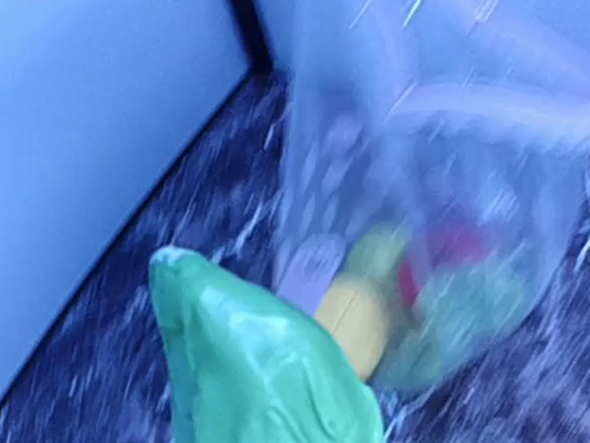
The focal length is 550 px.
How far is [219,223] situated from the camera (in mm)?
602

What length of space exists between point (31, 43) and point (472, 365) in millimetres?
517

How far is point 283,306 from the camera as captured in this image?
0.250 feet

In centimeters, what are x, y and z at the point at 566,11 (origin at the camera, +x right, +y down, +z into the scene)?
(31.7, -25.1, 56.1)

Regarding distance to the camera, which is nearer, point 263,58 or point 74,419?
point 74,419

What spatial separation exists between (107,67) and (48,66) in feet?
0.27

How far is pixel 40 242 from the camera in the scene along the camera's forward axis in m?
0.56

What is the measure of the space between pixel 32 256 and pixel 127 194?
0.15 meters

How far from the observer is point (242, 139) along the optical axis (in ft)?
2.27

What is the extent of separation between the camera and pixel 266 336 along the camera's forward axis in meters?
0.07

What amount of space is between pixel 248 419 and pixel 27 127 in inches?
21.13

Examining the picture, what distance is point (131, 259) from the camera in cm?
59.6

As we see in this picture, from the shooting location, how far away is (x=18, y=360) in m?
0.55

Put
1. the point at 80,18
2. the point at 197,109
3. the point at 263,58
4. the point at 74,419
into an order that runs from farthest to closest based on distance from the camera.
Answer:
the point at 263,58, the point at 197,109, the point at 80,18, the point at 74,419

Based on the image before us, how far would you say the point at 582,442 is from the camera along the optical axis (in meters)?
0.36

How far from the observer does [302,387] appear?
71 mm

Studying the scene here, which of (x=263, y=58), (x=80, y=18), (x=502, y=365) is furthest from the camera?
(x=263, y=58)

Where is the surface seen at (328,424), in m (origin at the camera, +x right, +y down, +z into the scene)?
(0.005, 0.028, 0.072)

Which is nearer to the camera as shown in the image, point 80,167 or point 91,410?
point 91,410

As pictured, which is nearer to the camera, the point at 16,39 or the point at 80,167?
the point at 16,39

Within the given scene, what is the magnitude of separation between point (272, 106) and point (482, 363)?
0.44 meters

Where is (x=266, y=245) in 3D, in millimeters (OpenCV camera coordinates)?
(-30, 25, 564)
